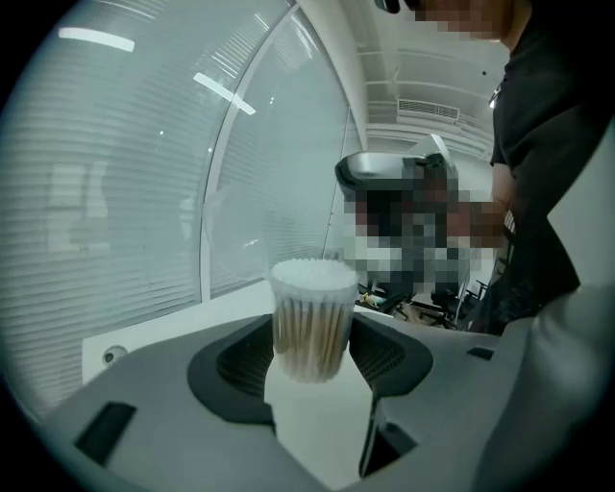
(1) Which sits closer to the camera, the spot at [436, 197] or the spot at [404, 146], in this frame?
Solution: spot at [436, 197]
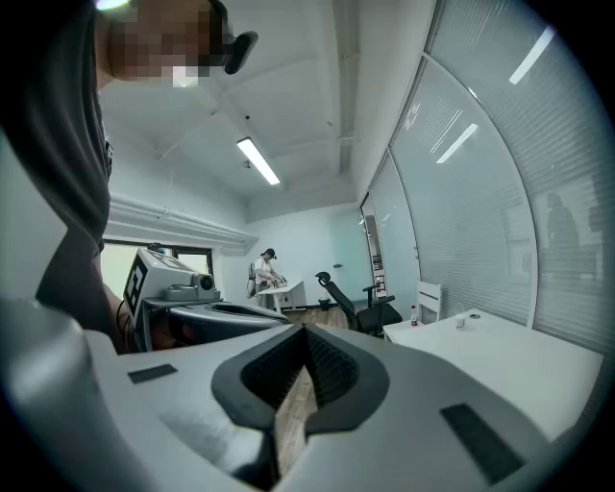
(2) Which sits closer to the camera, the spot at [384, 253] or the person at [267, 269], in this frame?
Solution: spot at [384, 253]
